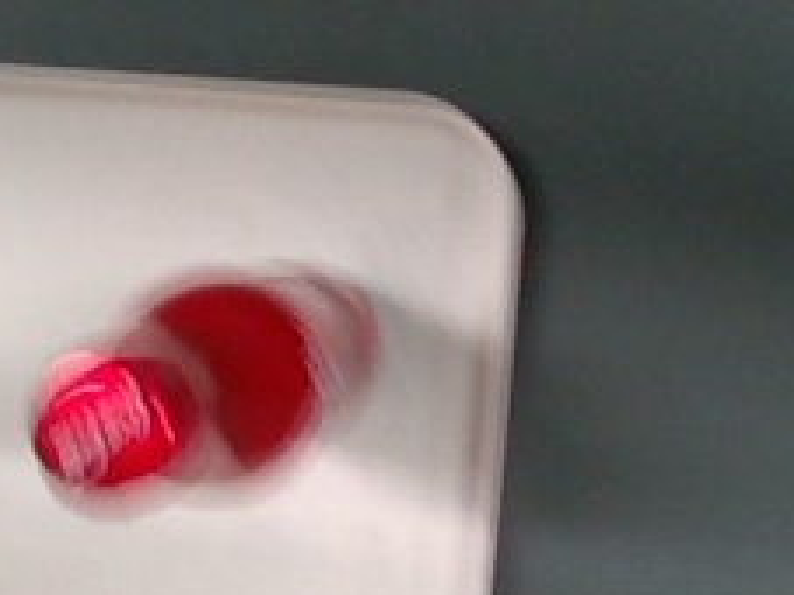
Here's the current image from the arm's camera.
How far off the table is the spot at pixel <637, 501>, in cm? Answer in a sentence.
Its height is 0.0 cm.
